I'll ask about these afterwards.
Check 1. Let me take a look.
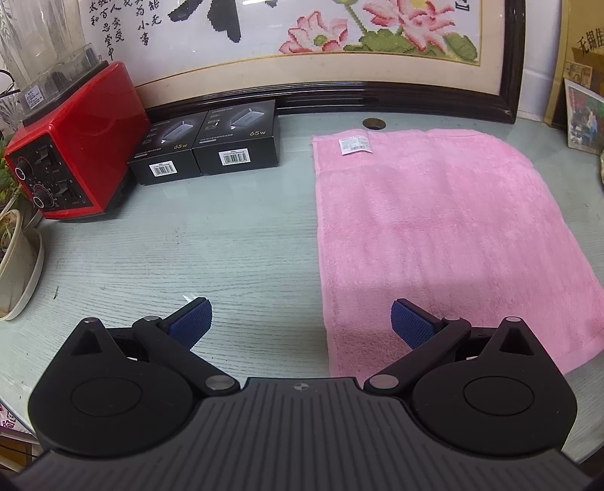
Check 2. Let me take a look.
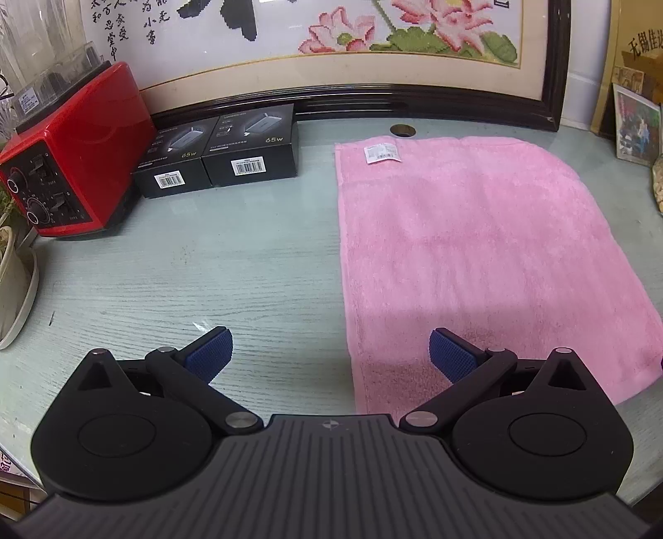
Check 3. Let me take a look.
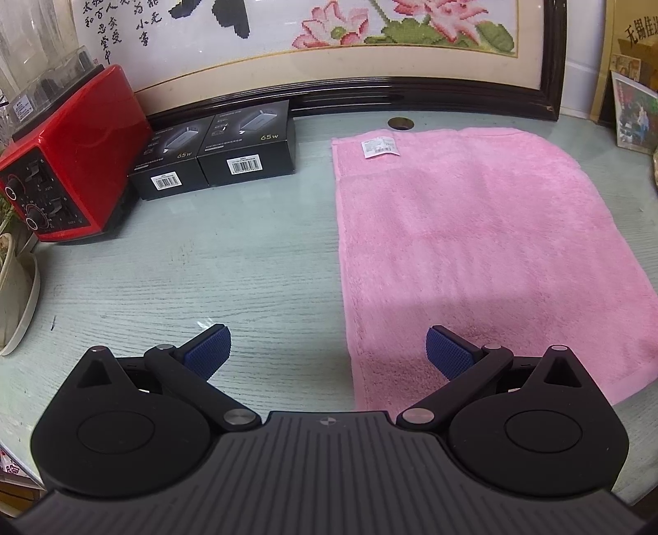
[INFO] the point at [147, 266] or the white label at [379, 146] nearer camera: the point at [147, 266]
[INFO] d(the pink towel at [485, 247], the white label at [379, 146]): 0.170 metres
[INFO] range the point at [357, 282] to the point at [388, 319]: 0.040 metres
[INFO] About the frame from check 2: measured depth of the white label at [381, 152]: 0.347 metres
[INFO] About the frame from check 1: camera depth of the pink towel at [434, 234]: 0.259 metres
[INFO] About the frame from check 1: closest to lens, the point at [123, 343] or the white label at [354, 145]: the point at [123, 343]
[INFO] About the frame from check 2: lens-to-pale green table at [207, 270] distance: 0.281 metres
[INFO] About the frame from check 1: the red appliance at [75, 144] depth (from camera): 0.235 metres
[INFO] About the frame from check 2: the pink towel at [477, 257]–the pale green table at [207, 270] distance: 0.249 metres
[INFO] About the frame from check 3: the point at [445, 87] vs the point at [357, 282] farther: the point at [445, 87]
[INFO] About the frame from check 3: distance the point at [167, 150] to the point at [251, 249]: 0.183 metres
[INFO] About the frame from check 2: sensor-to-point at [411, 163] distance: 0.338 metres
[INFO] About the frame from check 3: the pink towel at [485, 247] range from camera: 0.245 metres
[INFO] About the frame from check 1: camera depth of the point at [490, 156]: 0.325 metres
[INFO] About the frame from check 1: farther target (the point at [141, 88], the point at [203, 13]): the point at [141, 88]
